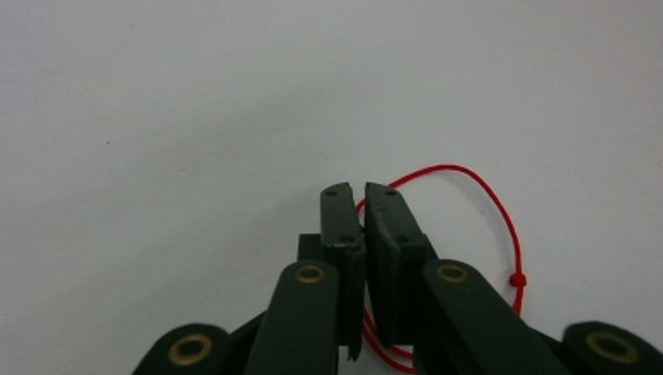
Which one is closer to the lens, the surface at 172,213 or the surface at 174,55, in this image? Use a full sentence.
Between the surface at 174,55 and the surface at 172,213, the nearer to the camera turns out to be the surface at 172,213.
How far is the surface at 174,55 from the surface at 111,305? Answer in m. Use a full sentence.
The distance separating the surface at 174,55 and the surface at 111,305 is roughly 0.096 m.
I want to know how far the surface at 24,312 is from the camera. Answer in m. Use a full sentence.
The distance from the camera to the surface at 24,312 is 0.102 m.
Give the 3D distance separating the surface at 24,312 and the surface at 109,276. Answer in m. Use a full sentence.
distance from the surface at 24,312 to the surface at 109,276 is roughly 0.023 m
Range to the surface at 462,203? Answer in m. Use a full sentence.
The surface at 462,203 lies at roughly 0.123 m from the camera.
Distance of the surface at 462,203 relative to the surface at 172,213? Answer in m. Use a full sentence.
The 3D distance between the surface at 172,213 and the surface at 462,203 comes to 0.094 m.
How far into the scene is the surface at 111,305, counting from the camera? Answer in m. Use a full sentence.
Seen from the camera, the surface at 111,305 lies at a depth of 0.104 m.
